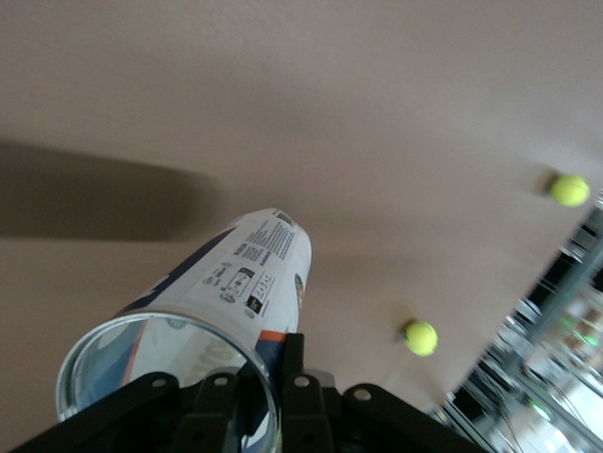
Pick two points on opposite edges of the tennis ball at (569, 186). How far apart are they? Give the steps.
True span ≈ 6.9 cm
Opposite edges: (569, 175), (569, 206)
Span in pixels = 206 - 175 = 31 px
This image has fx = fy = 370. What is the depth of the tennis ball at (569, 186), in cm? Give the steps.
Depth = focal length * true span / span in pixels = 370 * 6.9 / 31 = 82.4 cm
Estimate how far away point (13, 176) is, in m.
0.265
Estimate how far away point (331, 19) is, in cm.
33.5
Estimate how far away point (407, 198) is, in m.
0.544
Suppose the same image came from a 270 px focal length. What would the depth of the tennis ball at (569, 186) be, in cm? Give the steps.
Depth = focal length * true span / span in pixels = 270 * 6.9 / 31 = 60.1 cm
